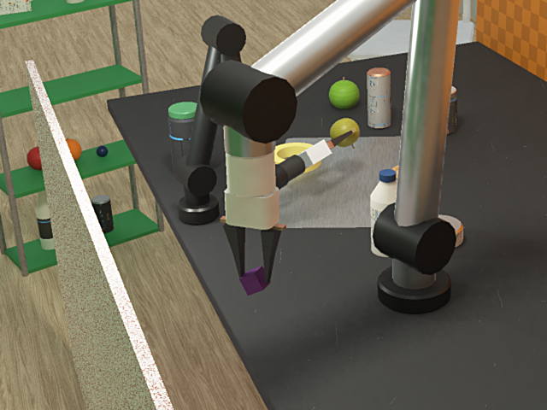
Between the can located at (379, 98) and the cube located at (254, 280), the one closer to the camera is the cube.
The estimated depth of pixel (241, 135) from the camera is 1.52 m.
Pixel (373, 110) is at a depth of 2.53 m.
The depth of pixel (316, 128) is 2.58 m.
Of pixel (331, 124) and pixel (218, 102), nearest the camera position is pixel (218, 102).
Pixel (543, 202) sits 2.17 m from the camera.
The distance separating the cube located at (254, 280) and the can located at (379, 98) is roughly 1.00 m.
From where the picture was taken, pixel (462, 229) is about 2.02 m away.
